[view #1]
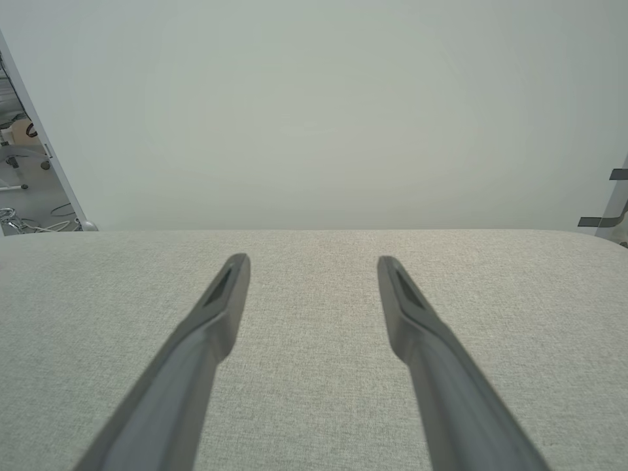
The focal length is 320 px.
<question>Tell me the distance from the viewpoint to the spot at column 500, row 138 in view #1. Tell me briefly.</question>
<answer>Depth: 55.6 cm.</answer>
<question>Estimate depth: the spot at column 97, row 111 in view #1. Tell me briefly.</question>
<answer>Estimated at 66.4 cm.</answer>
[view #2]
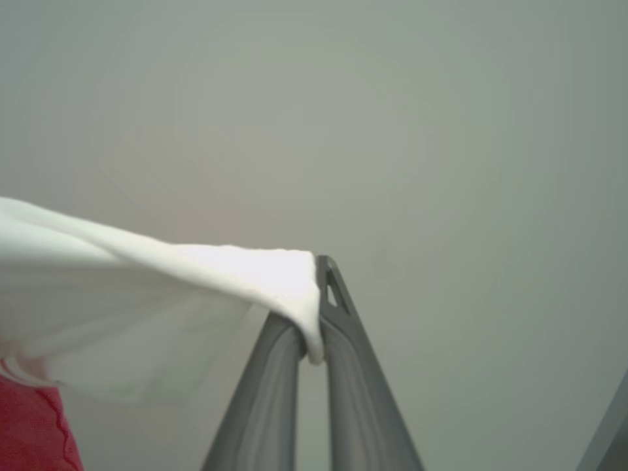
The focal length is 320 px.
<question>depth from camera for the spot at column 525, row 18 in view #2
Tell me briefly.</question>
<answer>31.3 cm.</answer>
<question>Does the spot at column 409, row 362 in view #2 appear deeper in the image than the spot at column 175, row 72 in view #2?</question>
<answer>Yes</answer>
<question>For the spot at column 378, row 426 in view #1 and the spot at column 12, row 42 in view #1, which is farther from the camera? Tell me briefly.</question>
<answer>The spot at column 12, row 42 in view #1, by depth.</answer>
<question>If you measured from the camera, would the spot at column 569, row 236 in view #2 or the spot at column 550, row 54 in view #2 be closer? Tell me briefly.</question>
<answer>The spot at column 550, row 54 in view #2.</answer>
